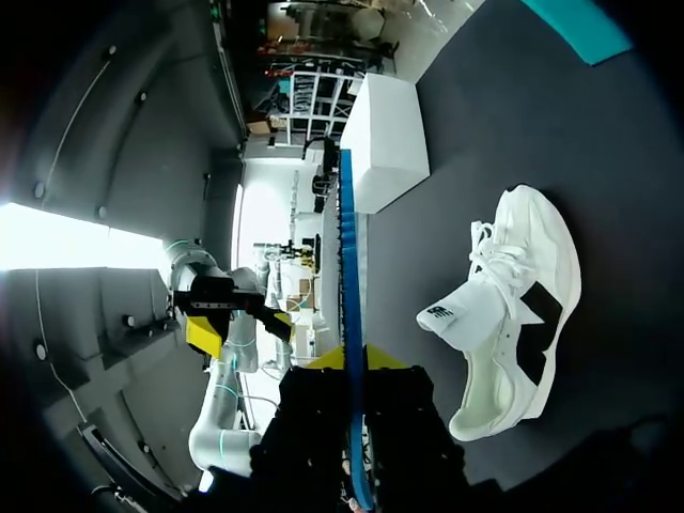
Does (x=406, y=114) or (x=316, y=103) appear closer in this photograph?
(x=406, y=114)

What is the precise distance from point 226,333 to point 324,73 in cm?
347.0

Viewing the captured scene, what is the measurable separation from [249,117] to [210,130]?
900 millimetres

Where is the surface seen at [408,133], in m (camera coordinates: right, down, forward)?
(0.117, -0.295, 0.439)

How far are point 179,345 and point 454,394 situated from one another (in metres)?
3.785

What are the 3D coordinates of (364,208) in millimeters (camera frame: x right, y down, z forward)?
(26, -181, 735)

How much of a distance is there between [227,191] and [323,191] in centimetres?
241.0

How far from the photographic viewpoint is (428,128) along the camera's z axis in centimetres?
44.0

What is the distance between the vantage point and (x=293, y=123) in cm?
385.1

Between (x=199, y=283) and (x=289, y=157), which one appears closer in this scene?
(x=199, y=283)

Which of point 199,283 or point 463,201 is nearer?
point 199,283

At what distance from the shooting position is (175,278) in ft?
0.810

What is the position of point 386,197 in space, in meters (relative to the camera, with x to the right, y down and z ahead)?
(0.082, -0.185, 0.610)

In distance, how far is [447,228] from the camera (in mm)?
404

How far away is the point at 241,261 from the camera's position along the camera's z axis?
169.57 inches

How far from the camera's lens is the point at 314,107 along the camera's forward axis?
133.92 inches

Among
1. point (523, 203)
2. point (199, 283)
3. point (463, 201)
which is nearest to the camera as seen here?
point (523, 203)

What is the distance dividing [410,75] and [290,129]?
114.42 inches

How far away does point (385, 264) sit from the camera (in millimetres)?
719

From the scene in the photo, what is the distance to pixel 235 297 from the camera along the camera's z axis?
25.8cm

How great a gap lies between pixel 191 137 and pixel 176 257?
4.474 meters

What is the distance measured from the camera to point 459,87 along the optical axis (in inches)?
12.18

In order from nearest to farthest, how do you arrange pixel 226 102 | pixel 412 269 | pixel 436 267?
pixel 436 267
pixel 412 269
pixel 226 102
